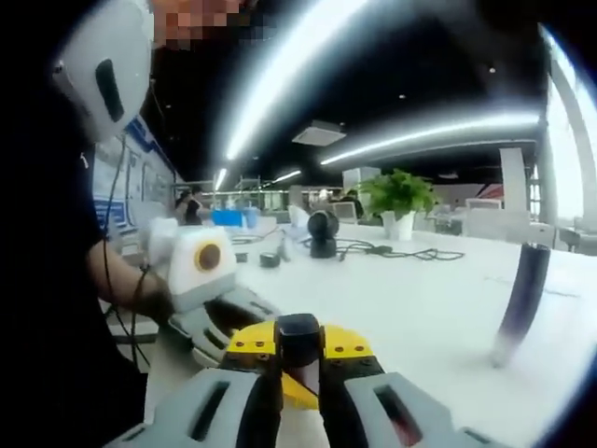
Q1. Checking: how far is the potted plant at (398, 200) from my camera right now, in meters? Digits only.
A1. 0.746

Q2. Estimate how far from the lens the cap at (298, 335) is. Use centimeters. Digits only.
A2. 9.3

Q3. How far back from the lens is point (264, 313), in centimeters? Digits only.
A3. 15.7

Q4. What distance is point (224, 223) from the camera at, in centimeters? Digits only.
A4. 132.3

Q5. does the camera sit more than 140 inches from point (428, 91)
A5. no

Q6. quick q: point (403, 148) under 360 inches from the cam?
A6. yes

